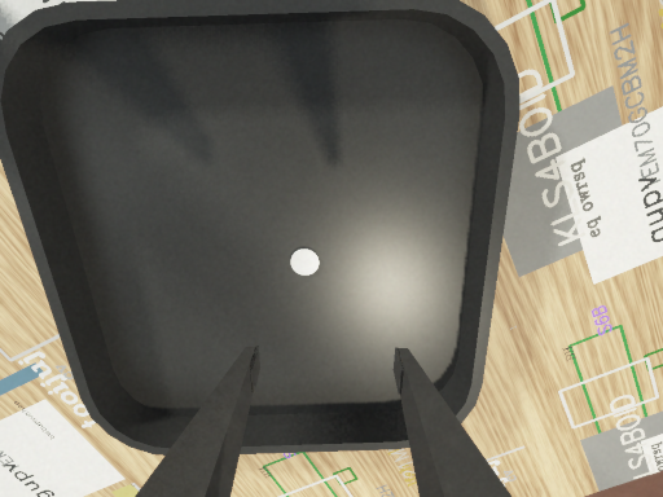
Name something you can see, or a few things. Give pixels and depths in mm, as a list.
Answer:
- tray (247, 172): 263 mm
- coin (304, 262): 285 mm

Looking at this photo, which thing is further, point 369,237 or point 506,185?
point 369,237

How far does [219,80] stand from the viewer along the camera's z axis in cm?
24.2

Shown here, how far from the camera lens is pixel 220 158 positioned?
25.9 centimetres

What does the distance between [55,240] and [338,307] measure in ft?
0.635

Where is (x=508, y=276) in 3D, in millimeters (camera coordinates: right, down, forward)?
(130, 20, 296)

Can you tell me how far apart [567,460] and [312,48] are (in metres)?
0.406

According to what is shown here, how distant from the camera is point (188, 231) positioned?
0.277 m

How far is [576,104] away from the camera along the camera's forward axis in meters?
0.252

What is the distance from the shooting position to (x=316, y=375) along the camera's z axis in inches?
12.77

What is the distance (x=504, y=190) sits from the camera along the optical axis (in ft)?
0.776

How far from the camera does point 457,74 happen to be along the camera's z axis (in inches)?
9.52

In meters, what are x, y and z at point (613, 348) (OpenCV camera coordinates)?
(0.225, 0.080, 0.322)

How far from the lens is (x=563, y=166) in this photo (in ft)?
0.874

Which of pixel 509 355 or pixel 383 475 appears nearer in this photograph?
pixel 509 355

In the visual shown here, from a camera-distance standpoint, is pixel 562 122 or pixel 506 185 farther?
pixel 562 122

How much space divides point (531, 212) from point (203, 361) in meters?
0.268

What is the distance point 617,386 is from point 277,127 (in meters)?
0.342
